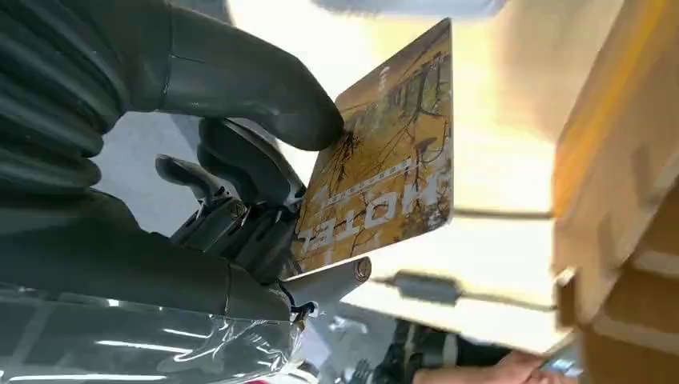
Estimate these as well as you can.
- Say the depth of the spot at (616, 331).
- 11.7 centimetres.
- Say the depth of the spot at (590, 162).
- 14.5 centimetres.
- Say the depth of the spot at (616, 149).
- 12.1 centimetres.
- Say the depth of the spot at (424, 242).
- 36.4 centimetres.
- Say the depth of the spot at (613, 333).
- 11.8 centimetres.
